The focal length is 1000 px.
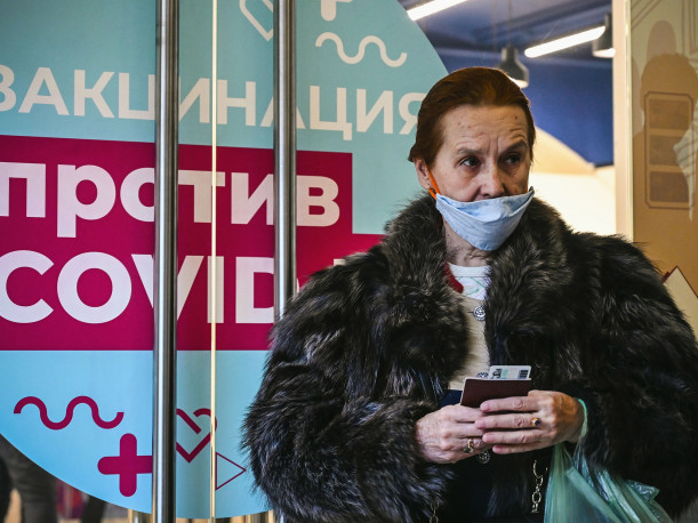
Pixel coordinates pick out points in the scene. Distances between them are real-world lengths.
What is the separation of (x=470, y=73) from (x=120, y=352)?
1.66 m

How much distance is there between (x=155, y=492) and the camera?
131 inches

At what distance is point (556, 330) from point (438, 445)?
371 millimetres

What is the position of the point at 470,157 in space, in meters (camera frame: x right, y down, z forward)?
(0.28, -0.24, 2.28)

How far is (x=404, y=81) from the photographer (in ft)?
12.2

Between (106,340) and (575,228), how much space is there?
5.89ft

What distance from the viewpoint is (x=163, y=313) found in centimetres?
334

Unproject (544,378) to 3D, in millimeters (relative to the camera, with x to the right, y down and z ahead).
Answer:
(414, 248, 2112)

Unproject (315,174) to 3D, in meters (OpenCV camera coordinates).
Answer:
(-0.12, -0.32, 3.61)

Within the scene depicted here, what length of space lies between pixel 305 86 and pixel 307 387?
5.52ft

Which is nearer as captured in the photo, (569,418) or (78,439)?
(569,418)

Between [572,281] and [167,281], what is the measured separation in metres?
1.59

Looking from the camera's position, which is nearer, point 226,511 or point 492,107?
point 492,107

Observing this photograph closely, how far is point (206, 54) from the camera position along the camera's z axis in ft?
11.6

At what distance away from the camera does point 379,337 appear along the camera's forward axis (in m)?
2.18

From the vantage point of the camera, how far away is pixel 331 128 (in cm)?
364

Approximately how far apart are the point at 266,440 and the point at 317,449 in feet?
0.45

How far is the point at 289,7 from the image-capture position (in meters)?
3.55

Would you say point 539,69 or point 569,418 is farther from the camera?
point 539,69

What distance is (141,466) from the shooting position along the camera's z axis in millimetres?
3370

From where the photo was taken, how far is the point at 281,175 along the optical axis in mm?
3514
